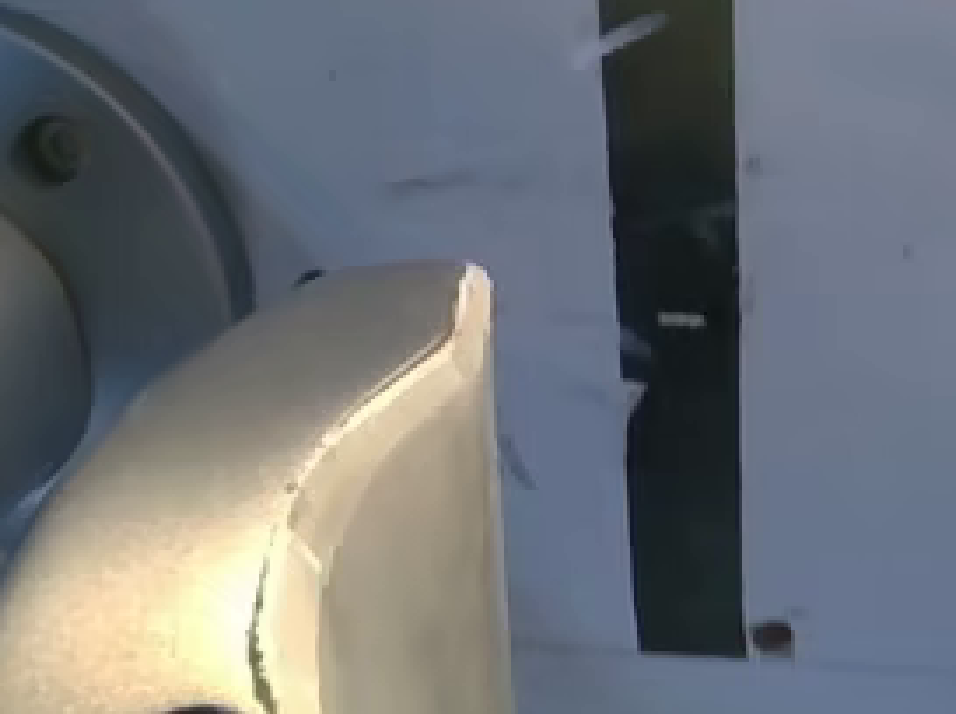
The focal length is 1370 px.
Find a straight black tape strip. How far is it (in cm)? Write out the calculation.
Location: (667, 201)
Edge pixels: (616, 222), (738, 219)
Apparent size = sqrt((738 - 616)^2 + (222 - 219)^2) = 122 px
Real size ≈ 2.0 cm
Distance = focal length * real size / apparent size = 1370 * 2.0 / 122 = 22.5 cm
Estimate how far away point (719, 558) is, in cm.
24.9
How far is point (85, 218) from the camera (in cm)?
22.9
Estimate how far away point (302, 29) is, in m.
0.22
